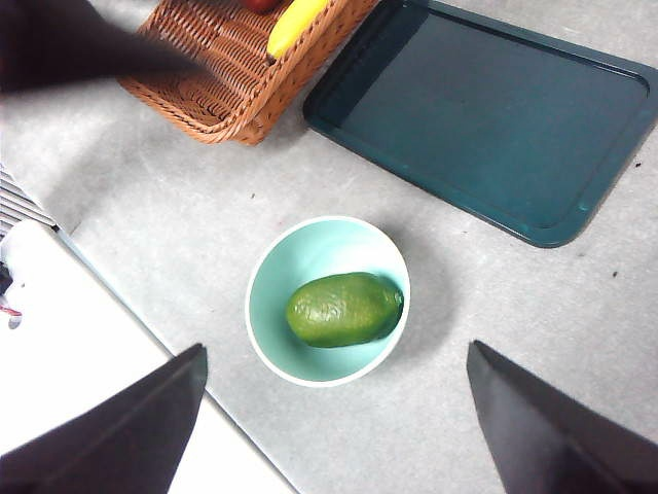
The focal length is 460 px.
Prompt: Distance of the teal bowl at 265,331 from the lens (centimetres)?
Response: 33.1 cm.

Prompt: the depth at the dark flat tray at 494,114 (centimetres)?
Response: 37.9 cm.

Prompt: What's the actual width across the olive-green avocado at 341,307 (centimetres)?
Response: 5.0 cm.

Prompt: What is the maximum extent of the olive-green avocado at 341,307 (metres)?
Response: 0.084 m.

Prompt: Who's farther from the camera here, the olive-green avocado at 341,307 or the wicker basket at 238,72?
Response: The wicker basket.

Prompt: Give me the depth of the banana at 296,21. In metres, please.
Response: 0.419 m.

